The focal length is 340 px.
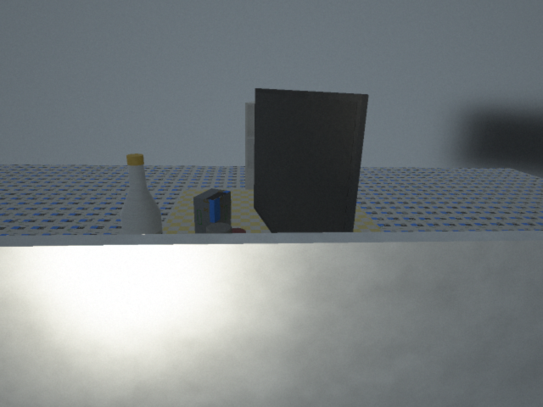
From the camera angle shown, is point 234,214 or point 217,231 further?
point 234,214

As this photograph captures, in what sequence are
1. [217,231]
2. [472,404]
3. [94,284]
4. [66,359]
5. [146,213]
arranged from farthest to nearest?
[217,231]
[146,213]
[472,404]
[66,359]
[94,284]

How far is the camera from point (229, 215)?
3.058 feet

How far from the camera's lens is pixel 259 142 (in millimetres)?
826

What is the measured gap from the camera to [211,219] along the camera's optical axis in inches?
33.81

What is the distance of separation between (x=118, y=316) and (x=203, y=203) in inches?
23.27

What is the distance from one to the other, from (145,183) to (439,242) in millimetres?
545

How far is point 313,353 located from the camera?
0.986ft

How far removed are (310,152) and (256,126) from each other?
345 millimetres

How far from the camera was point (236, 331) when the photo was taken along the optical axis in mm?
286

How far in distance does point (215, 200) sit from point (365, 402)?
1.970 feet

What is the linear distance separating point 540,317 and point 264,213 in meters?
0.583

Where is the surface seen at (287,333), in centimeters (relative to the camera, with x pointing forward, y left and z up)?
(29.1, -1.3, -11.1)

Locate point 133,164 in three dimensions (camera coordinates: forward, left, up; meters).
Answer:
(0.635, 0.256, 0.073)

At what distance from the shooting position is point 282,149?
2.153 feet

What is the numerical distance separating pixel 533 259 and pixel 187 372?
30.8 cm

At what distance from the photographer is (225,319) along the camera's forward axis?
28.1 cm

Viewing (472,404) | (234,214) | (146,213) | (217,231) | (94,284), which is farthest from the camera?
(234,214)

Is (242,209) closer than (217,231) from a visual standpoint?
No

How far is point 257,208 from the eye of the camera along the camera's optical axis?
34.94 inches

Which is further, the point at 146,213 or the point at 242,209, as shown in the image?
the point at 242,209

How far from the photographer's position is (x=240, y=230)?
1.013 meters

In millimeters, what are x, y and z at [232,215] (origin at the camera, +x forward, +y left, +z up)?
(1193, 134, -43)
